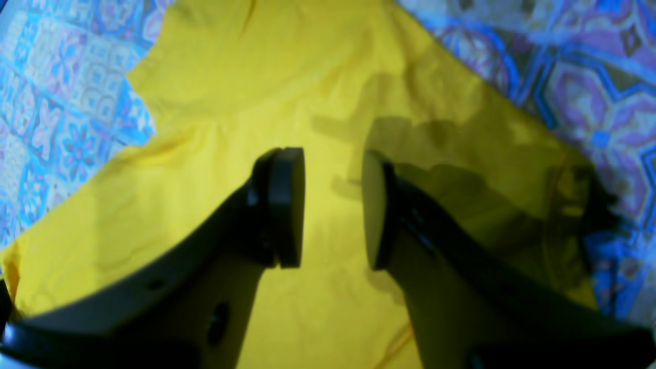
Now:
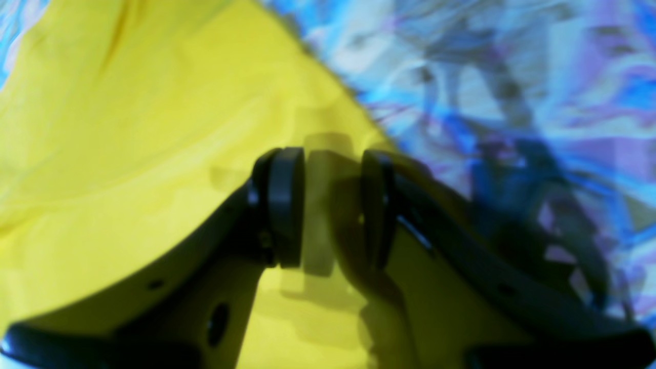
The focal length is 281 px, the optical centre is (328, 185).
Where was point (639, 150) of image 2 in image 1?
[613, 35]
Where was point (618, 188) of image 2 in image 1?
[599, 61]
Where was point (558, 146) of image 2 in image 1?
[557, 39]
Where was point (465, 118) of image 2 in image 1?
[491, 29]
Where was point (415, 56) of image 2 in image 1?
out of view
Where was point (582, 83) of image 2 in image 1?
out of view
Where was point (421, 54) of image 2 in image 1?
out of view
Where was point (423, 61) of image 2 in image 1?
out of view
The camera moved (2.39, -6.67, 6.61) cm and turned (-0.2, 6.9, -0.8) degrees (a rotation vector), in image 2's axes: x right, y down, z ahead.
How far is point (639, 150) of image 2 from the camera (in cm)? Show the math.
In image 1: (613, 35)
Lens distortion: too large to triangulate
Depth by eye: about 9.9 cm
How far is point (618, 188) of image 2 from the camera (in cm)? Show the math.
In image 1: (599, 61)
Lens distortion: small
Corrected for the turn = (599, 61) rotated by (0.2, -6.9, 0.8) degrees = (542, 75)
Shift in y = 75 - 188 = -113 px
Pixels from centre = 75 - 185 = -110 px
Depth = (focal length * move down - pixels from centre * move ahead) / shift = (281 * (-6.67) - (-110) * 6.61) / (-113) = (-1874.27 - (-727.1)) / (-113) = -1147.17 / (-113) = 10.2 cm
